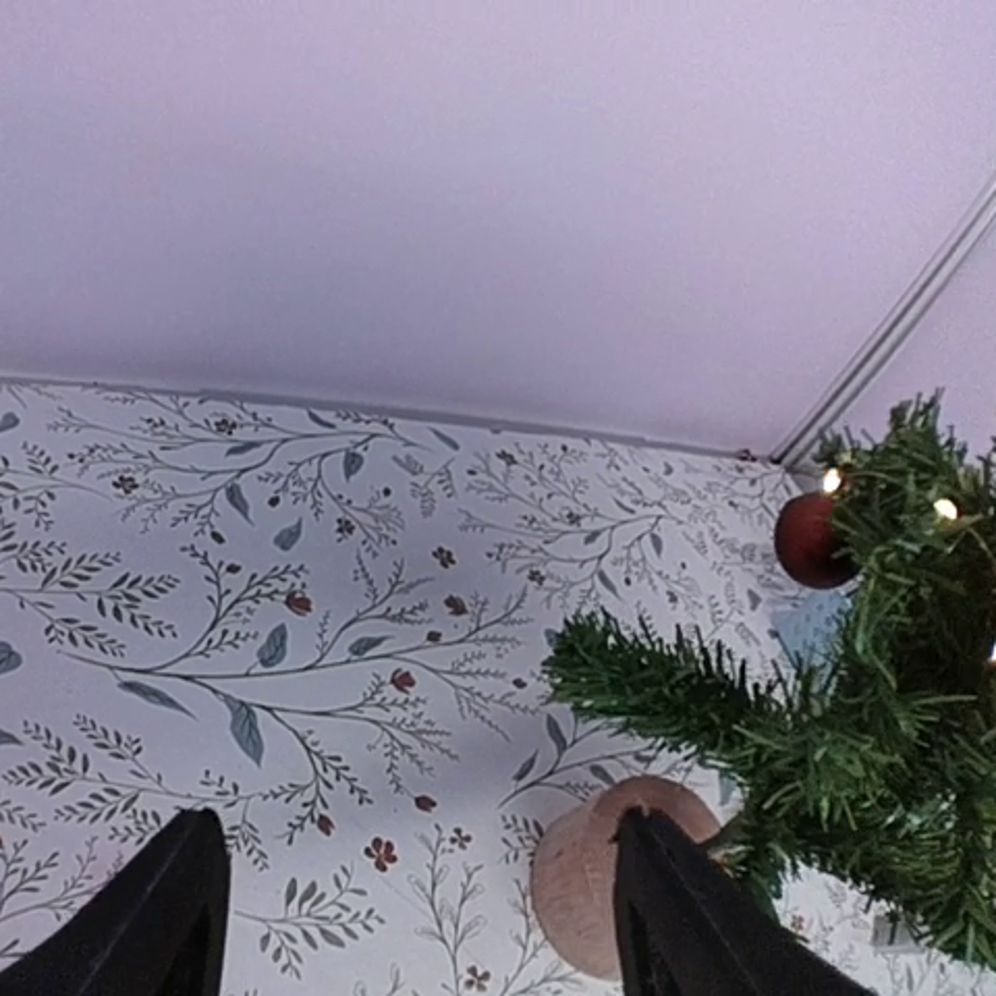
The red bauble at x=810, y=550 within 400 millimeters of the fingers' ends?
[1] Yes
[2] No
[1]
The tree at x=949, y=768 within 400 millimeters of the fingers' ends?
[1] Yes
[2] No
[1]
